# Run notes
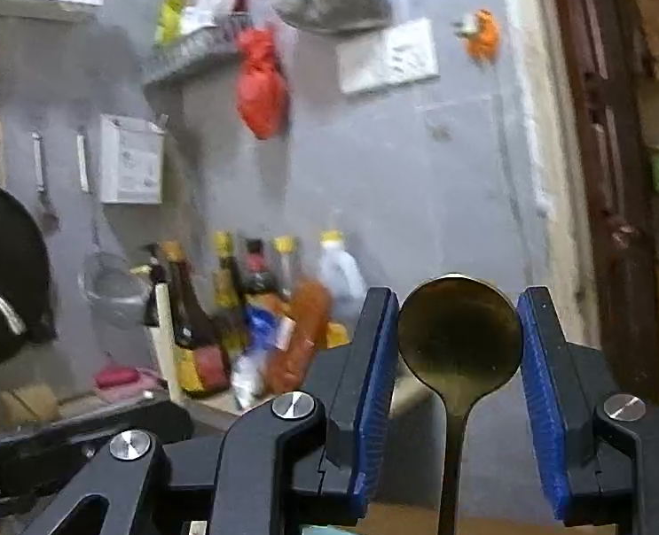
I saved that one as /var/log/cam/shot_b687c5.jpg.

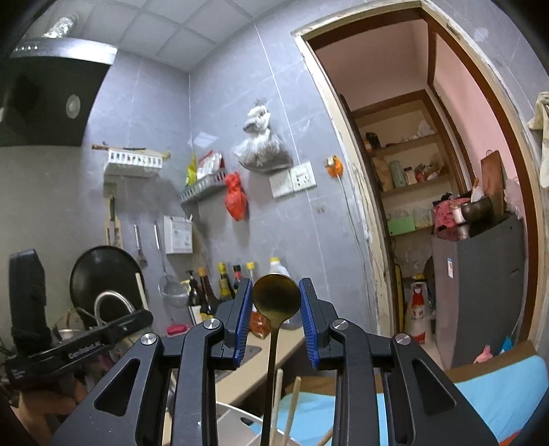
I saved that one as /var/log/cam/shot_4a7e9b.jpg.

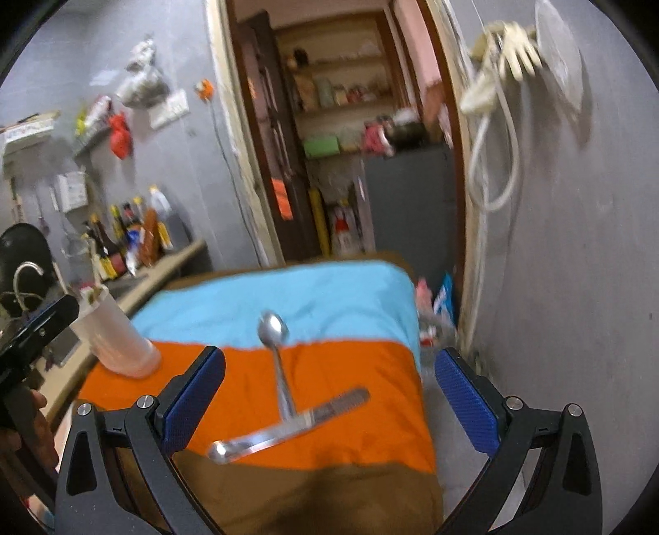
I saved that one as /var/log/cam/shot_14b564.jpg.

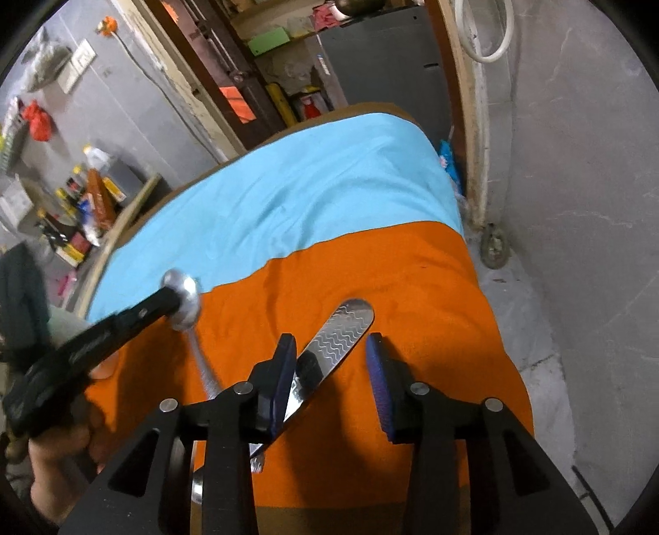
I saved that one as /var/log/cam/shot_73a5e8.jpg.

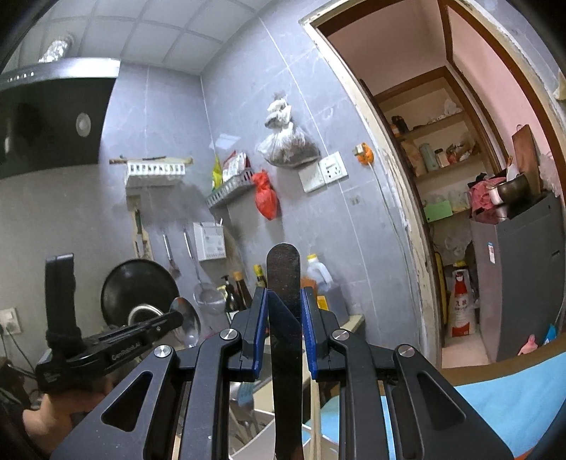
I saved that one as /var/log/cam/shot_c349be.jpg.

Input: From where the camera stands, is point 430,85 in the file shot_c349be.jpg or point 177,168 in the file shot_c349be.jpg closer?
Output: Point 177,168 in the file shot_c349be.jpg.
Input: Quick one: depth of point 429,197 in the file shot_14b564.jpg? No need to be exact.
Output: 42 inches.
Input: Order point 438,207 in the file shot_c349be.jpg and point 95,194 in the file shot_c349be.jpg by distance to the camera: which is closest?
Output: Point 95,194 in the file shot_c349be.jpg.
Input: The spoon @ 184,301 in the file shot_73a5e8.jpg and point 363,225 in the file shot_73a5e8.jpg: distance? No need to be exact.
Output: 6 inches.
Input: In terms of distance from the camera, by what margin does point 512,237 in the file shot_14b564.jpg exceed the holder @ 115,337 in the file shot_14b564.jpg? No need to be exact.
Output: 17 inches.
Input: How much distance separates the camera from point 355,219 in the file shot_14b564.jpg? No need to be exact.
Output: 71 inches.
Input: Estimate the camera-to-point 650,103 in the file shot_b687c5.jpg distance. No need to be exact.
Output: 65 inches.
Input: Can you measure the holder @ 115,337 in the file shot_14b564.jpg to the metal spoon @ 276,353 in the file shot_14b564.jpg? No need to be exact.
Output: 9 inches.
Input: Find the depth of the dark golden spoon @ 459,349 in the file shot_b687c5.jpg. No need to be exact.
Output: 5 inches.
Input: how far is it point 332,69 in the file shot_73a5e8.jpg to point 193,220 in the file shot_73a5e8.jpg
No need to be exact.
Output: 33 inches.
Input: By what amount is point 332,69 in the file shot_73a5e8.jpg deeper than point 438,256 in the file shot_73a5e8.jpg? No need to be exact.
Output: 22 inches.
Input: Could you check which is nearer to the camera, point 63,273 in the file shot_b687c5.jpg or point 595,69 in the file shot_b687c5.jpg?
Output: Point 63,273 in the file shot_b687c5.jpg.
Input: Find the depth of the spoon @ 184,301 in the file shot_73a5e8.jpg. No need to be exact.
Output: 7 inches.
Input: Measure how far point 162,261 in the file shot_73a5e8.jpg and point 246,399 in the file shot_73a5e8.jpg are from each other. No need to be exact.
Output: 9 inches.
